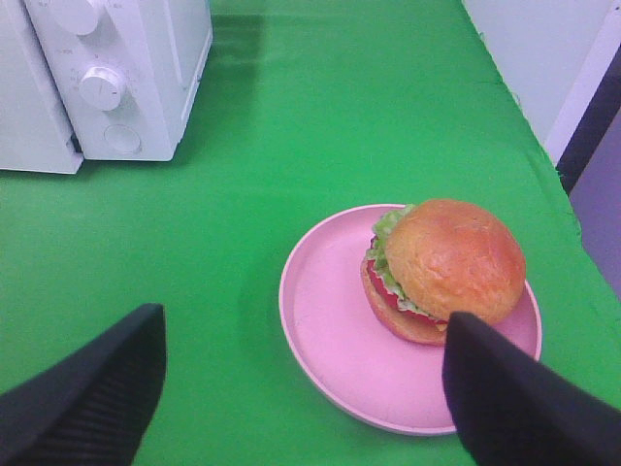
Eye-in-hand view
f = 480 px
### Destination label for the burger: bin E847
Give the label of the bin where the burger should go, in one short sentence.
The burger should go in bin E847.

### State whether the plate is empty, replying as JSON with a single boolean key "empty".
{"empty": false}

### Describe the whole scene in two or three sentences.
A burger with lettuce sits on a round pink plate on a green surface. A white, boxy object with round knobs stands at the upper left. Two dark, blurred shapes, probably gripper fingers, reach in from the bottom.

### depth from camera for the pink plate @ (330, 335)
38.2 centimetres.

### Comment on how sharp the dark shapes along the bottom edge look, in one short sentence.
The dark shapes along the bottom edge are blurry and out of focus.

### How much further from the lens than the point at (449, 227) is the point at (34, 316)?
6.1 centimetres.

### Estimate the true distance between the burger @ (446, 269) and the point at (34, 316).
33.0 centimetres.

